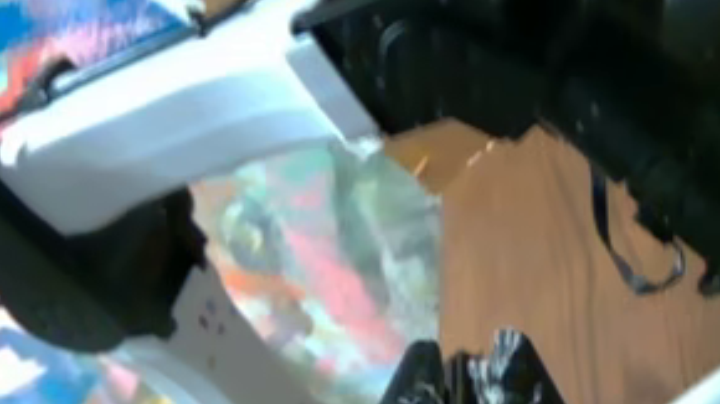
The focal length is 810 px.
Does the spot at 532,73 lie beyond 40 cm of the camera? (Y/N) N
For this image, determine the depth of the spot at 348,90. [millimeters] 282 mm
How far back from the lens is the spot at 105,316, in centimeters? 41.0 cm
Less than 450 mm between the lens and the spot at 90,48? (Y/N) N
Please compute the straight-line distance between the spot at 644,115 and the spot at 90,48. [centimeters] 96.1 cm
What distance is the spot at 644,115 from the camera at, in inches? 10.5 in
